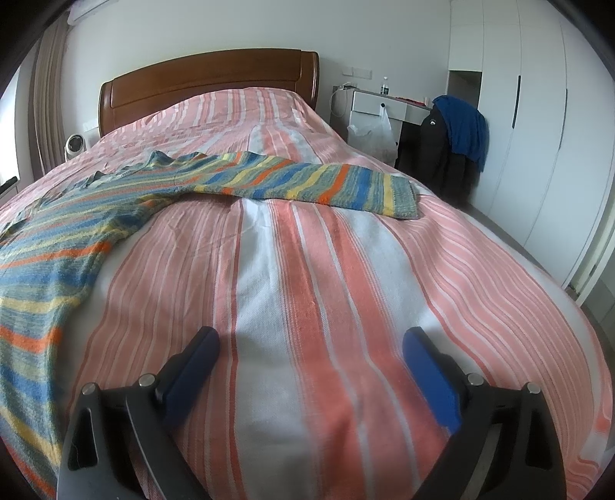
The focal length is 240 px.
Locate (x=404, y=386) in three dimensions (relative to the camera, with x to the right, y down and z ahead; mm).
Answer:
(40, 52, 84)

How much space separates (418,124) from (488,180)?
68.8 centimetres

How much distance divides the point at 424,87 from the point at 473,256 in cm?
225.4

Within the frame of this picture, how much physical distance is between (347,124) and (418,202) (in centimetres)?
138.4

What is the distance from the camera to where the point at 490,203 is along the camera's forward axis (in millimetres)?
1369

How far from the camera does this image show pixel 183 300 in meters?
0.108

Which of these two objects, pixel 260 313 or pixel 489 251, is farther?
pixel 489 251

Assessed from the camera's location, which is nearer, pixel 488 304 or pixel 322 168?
pixel 488 304

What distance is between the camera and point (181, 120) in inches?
40.08

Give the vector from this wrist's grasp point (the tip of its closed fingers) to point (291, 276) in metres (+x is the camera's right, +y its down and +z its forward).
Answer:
(-0.011, -0.029, 0.002)

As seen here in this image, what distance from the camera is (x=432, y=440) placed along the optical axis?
62mm

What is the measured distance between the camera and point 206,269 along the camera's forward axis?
0.422 ft

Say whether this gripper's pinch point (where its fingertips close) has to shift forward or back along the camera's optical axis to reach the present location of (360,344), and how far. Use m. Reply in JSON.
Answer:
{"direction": "back", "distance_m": 0.028}

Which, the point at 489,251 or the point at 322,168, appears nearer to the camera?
the point at 489,251

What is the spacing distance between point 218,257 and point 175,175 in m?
0.193

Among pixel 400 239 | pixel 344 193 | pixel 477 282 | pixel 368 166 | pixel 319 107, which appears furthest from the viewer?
pixel 319 107

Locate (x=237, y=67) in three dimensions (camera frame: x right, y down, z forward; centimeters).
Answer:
(-48.8, -132.0, 114.7)

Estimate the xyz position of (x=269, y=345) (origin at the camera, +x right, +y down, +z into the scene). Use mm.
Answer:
(-17, 36, 97)

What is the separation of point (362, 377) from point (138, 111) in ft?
6.366

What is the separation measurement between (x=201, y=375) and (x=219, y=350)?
0.053 ft

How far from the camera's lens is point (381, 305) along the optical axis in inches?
4.61

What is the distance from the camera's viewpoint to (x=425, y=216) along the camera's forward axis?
7.29 inches

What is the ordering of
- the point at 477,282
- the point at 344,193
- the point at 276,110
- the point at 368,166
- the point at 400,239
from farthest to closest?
the point at 276,110 > the point at 368,166 > the point at 344,193 > the point at 400,239 > the point at 477,282

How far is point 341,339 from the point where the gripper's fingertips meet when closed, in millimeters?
30

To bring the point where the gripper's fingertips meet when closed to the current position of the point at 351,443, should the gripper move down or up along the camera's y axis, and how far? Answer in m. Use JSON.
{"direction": "down", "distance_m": 0.027}

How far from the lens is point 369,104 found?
119.3 cm

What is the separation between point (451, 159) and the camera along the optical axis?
4.376 ft
